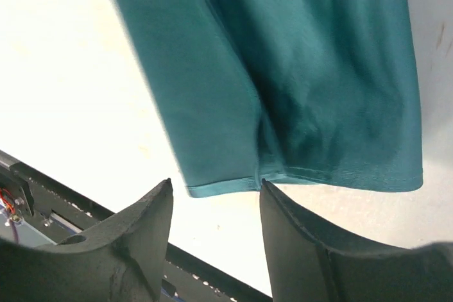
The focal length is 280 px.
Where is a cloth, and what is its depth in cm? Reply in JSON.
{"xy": [281, 76], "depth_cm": 15.8}
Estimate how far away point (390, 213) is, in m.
0.168
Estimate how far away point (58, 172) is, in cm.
35.5
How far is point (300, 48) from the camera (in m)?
0.146
